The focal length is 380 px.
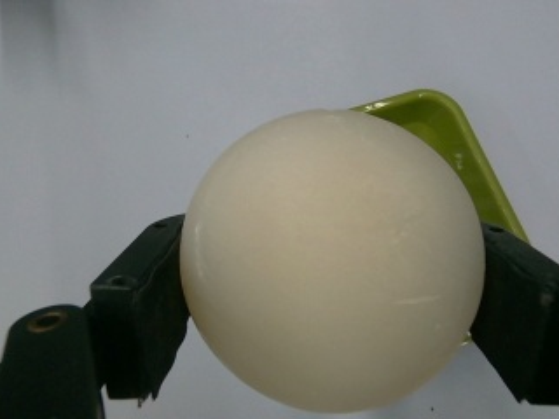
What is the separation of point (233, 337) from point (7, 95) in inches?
11.59

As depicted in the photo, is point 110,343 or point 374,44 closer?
point 110,343

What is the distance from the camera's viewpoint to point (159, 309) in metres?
0.072

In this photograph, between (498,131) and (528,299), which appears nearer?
(528,299)

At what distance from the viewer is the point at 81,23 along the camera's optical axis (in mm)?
290

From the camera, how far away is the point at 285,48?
0.269m

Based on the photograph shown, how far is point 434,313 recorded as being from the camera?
0.232ft

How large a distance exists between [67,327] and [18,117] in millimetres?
266

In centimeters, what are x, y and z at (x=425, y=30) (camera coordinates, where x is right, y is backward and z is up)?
(10.3, -26.6, 12.7)

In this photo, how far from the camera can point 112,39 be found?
283 mm

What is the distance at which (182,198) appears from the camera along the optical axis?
0.238m

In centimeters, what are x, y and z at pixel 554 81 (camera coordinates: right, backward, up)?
(18.1, -24.6, 8.5)

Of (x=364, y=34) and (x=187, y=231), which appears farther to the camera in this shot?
(x=364, y=34)

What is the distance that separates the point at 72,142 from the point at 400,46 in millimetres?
235

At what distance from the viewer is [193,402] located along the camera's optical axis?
0.201 m

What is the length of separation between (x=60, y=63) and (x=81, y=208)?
119mm

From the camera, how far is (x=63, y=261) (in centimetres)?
23.1

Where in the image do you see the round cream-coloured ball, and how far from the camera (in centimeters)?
[332, 257], 6.9 centimeters
